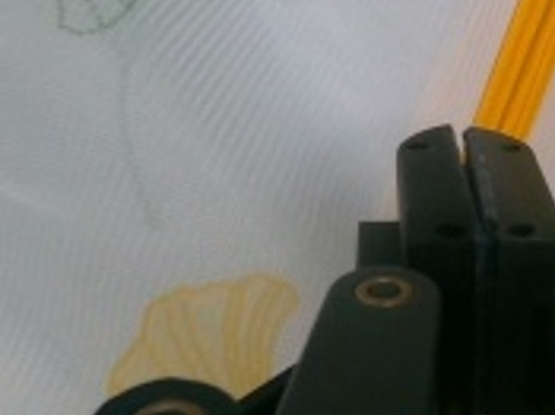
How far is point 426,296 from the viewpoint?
67mm

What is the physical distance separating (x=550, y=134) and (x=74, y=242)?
0.255 feet

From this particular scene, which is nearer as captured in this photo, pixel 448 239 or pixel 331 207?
pixel 448 239

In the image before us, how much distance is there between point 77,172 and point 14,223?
1.1 cm

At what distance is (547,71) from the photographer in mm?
115

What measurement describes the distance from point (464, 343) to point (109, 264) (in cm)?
5.6

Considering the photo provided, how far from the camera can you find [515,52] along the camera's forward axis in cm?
11.6

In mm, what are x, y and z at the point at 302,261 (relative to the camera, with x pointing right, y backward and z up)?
(4, -107, -8)

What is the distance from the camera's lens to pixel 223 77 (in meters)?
0.117

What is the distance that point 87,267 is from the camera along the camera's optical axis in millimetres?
108

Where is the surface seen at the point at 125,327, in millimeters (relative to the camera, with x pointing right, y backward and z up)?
(-21, -106, -17)

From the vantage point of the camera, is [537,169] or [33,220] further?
[33,220]

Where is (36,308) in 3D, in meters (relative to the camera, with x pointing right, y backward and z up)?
(-0.034, -0.107, -0.015)

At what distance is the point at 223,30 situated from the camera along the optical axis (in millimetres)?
119

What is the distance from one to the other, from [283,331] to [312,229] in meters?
0.016

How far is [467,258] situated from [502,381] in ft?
0.050

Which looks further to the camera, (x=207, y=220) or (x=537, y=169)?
(x=207, y=220)

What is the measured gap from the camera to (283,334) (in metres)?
0.104

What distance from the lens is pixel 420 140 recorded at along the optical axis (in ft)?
0.318

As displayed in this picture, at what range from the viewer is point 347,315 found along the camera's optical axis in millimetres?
66
